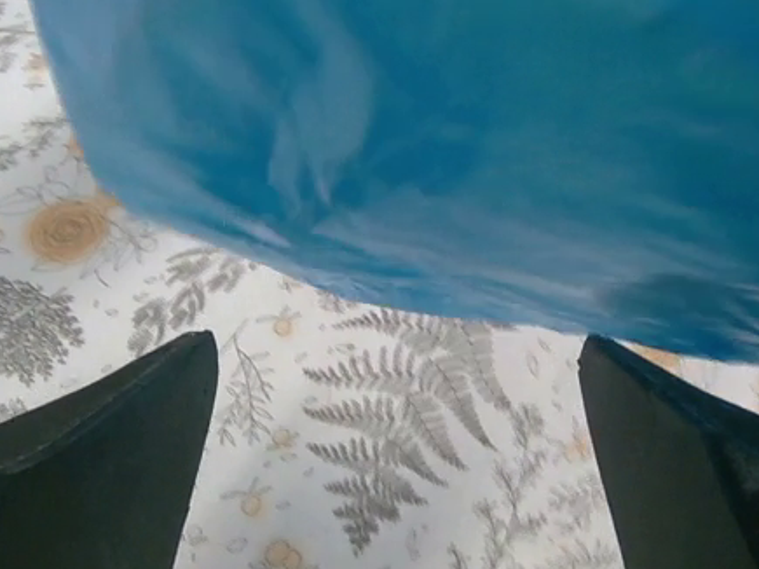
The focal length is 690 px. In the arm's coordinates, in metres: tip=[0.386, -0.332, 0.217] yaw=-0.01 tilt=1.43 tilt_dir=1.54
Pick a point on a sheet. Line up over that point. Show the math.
Sheet: pixel (402, 498)
Where the gripper would land: (344, 526)
Gap right in the image: about 0.026 m
Gap up in the image: about 0.013 m
Image right, in the arm's axes = (cos(yaw), sin(yaw)) = (cos(-0.01), sin(-0.01)) = (1.000, -0.010)
Image up, in the arm's axes = (-sin(yaw), cos(yaw)) = (0.010, 1.000)
Move = gap right * image right + gap up * image up = 0.026 * (1.000, -0.010) + 0.013 * (0.010, 1.000) = (0.026, 0.013) m
Goal = tip + move = (0.386, -0.332) + (0.026, 0.013) = (0.412, -0.319) m
Length of the move = sqrt(0.026^2 + 0.013^2) = 0.029 m
Lined up before moving (within 0.02 m)? 0.029 >= 0.02, so no
